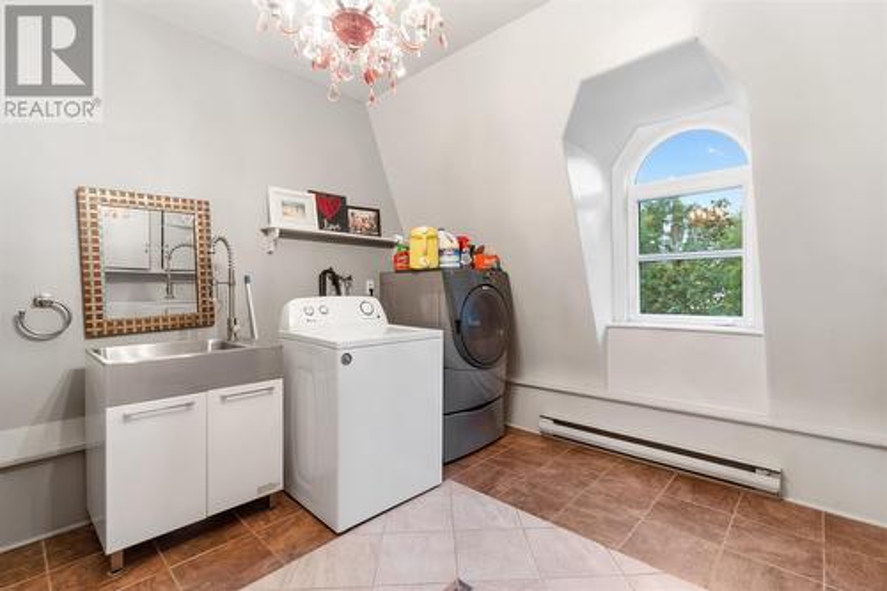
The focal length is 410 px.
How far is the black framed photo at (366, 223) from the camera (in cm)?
311.5
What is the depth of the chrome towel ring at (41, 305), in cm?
182.7
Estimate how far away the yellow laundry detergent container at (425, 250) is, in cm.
263.9
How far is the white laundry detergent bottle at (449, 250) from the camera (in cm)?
260.9
